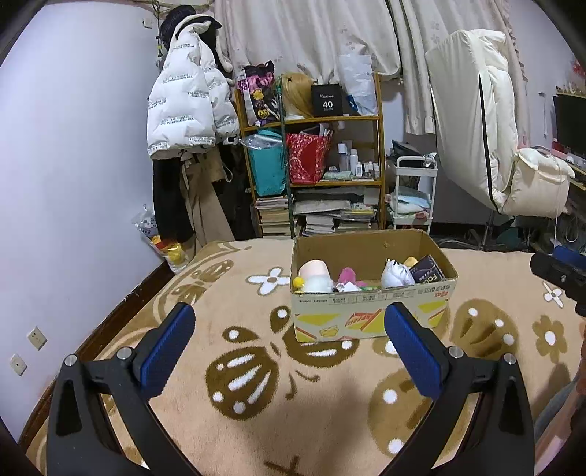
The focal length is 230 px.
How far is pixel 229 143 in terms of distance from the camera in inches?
38.88

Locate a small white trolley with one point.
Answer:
(414, 194)

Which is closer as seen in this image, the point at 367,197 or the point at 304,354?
the point at 304,354

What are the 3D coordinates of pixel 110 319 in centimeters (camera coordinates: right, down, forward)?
(-94.8, 42.7, 85.5)

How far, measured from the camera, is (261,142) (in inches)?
39.53

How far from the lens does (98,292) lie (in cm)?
81.5

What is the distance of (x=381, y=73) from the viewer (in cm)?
86.9

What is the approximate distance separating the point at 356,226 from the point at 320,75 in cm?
85.3

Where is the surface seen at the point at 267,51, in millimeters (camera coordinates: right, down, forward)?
(-126, -1062, 947)

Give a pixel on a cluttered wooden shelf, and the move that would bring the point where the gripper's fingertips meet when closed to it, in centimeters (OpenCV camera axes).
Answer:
[315, 172], offset (12.7, -36.3, 94.9)

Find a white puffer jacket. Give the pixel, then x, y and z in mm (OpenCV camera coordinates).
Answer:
(187, 110), at (-410, -515, 731)

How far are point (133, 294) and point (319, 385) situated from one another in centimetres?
120.4

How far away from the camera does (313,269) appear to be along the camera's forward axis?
1.155 feet

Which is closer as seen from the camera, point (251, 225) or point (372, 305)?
point (372, 305)

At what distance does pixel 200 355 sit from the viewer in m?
0.312

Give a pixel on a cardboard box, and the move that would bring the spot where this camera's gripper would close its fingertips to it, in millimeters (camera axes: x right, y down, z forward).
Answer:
(370, 315), offset (112, 71, 155)

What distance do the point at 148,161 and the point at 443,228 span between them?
191.4 cm

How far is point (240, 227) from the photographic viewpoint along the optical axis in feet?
4.332

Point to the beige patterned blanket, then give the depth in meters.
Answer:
[256,395], 0.255 meters

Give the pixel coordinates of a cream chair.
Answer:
[513, 172]

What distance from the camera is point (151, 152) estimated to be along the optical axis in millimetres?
719

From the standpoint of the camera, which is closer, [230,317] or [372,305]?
[372,305]

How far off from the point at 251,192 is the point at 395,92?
3.339 feet
